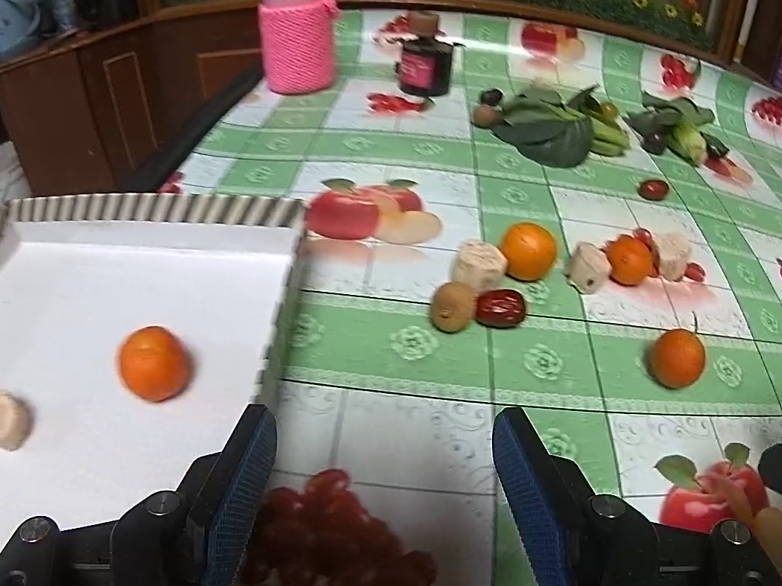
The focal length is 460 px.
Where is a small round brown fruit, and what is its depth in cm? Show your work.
Location: (452, 306)
Opposite edges: (450, 332), (455, 282)
Size in pixels = √((455 − 450)² + (332 − 282)²) = 50 px
Physical size ≈ 2.5 cm
Distance from the camera = focal length × physical size ÷ size in pixels = 460 × 2.5 ÷ 50 = 23.0 cm
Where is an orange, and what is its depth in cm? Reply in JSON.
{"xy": [154, 362], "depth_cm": 17.5}
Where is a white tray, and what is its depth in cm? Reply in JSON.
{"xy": [34, 309], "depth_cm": 21.5}
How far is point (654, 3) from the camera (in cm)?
100.7
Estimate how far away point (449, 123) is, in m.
0.410
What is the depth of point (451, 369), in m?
0.220
